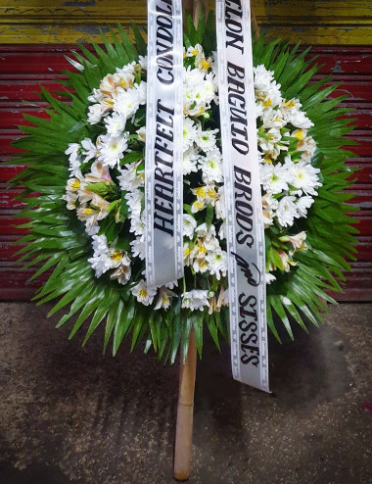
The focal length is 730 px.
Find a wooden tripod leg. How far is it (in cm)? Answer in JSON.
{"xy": [186, 413], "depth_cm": 172.5}
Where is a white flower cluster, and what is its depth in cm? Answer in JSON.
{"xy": [203, 180], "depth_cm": 149.2}
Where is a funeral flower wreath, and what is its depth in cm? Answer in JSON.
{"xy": [115, 194], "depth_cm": 152.1}
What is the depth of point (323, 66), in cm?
222.6
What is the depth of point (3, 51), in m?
2.279
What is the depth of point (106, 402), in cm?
195.4
